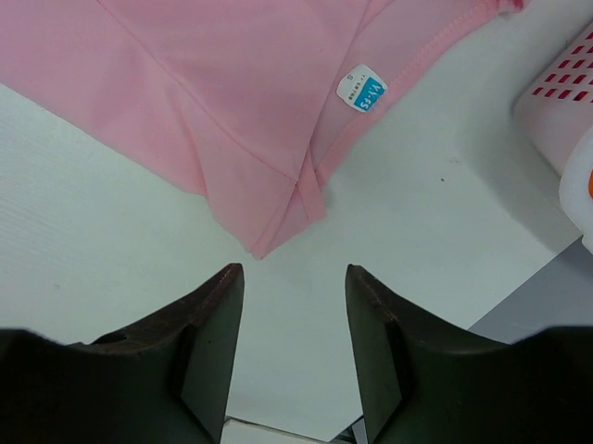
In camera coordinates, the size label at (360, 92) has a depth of 23.6 centimetres.
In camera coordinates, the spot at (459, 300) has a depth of 36.4 centimetres.
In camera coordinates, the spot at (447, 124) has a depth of 26.1 centimetres.
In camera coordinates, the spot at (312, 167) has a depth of 25.2 centimetres.
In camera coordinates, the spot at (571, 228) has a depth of 33.8 centimetres.
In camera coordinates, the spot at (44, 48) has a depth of 19.2 centimetres.
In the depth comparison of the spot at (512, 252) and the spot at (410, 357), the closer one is the spot at (410, 357).
